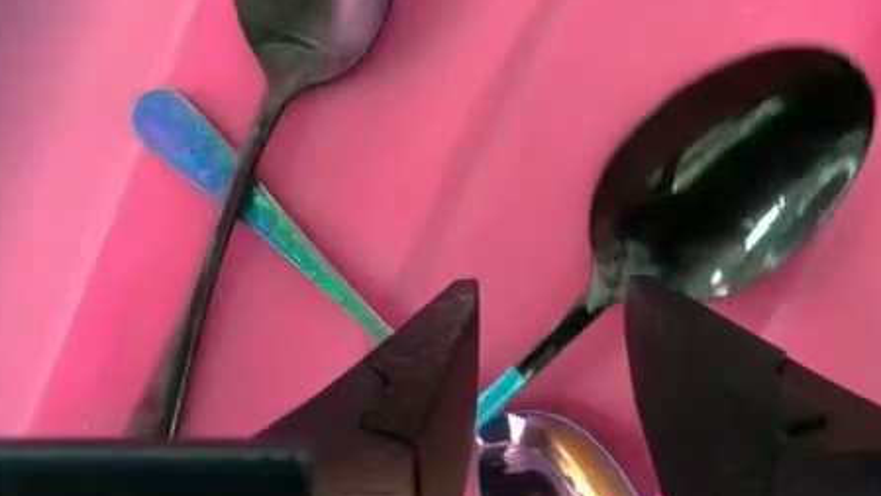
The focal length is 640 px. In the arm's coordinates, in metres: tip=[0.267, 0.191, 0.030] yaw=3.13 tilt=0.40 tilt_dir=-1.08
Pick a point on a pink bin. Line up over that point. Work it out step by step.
Pink bin: pixel (38, 128)
Where the gripper would land: (570, 276)
Offset right in the picture: about -0.137 m
Offset up in the picture: about 0.035 m
Picture right, in the arm's axes = (cos(yaw), sin(yaw)) = (cos(3.13), sin(3.13)) = (-1.000, 0.012)
Picture up, in the arm's axes = (-sin(yaw), cos(yaw)) = (-0.012, -1.000)
Move = offset right * picture right + offset up * picture up = -0.137 * (-1.000, 0.012) + 0.035 * (-0.012, -1.000) = (0.137, -0.037) m
New position = tip + move = (0.267, 0.191) + (0.137, -0.037) = (0.404, 0.154) m
Length of the move = sqrt(0.137^2 + (-0.037)^2) = 0.142 m
Already lined up (within 0.02 m)? 0.142 >= 0.02, so no
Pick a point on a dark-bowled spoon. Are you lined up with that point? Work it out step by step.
Dark-bowled spoon: pixel (736, 177)
Where the gripper would land: (570, 276)
Offset right in the picture: about 0.033 m
Offset up in the picture: about 0.021 m
Picture right, in the arm's axes = (cos(yaw), sin(yaw)) = (cos(3.13), sin(3.13)) = (-1.000, 0.012)
Picture up, in the arm's axes = (-sin(yaw), cos(yaw)) = (-0.012, -1.000)
Move = offset right * picture right + offset up * picture up = 0.033 * (-1.000, 0.012) + 0.021 * (-0.012, -1.000) = (-0.033, -0.021) m
New position = tip + move = (0.267, 0.191) + (-0.033, -0.021) = (0.234, 0.170) m
Length of the move = sqrt((-0.033)^2 + (-0.021)^2) = 0.039 m
Lined up (within 0.02 m)? 0.039 >= 0.02, so no
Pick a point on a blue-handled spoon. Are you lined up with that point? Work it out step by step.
Blue-handled spoon: pixel (254, 216)
Where the gripper would land: (570, 276)
Offset right in the picture: about -0.077 m
Offset up in the picture: about 0.013 m
Picture right, in the arm's axes = (cos(yaw), sin(yaw)) = (cos(3.13), sin(3.13)) = (-1.000, 0.012)
Picture up, in the arm's axes = (-sin(yaw), cos(yaw)) = (-0.012, -1.000)
Move = offset right * picture right + offset up * picture up = -0.077 * (-1.000, 0.012) + 0.013 * (-0.012, -1.000) = (0.077, -0.014) m
New position = tip + move = (0.267, 0.191) + (0.077, -0.014) = (0.344, 0.177) m
Length of the move = sqrt(0.077^2 + (-0.014)^2) = 0.078 m
Lined up (within 0.02 m)? 0.078 >= 0.02, so no
